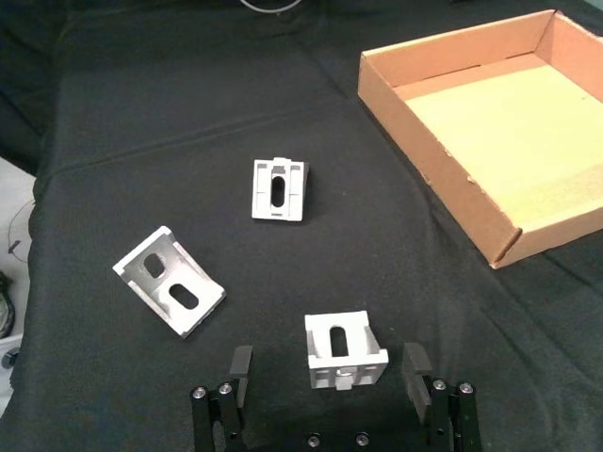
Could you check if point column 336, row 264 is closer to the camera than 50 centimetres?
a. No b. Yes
b. Yes

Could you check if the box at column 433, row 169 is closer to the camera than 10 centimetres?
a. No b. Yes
a. No

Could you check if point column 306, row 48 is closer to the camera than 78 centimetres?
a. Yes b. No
a. Yes

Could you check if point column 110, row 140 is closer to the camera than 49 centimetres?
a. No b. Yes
b. Yes

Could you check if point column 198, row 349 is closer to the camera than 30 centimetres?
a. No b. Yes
b. Yes

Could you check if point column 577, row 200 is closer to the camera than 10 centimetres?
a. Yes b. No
b. No

